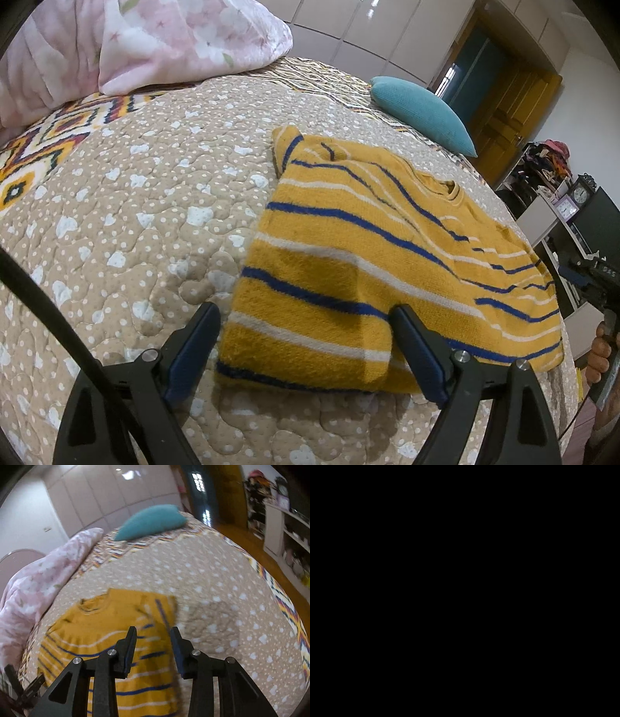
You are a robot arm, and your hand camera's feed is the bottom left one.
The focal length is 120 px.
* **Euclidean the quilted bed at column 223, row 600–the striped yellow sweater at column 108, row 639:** 21.4 centimeters.
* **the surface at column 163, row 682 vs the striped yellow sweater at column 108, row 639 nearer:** The surface at column 163, row 682.
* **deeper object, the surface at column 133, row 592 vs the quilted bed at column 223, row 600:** The surface at column 133, row 592.
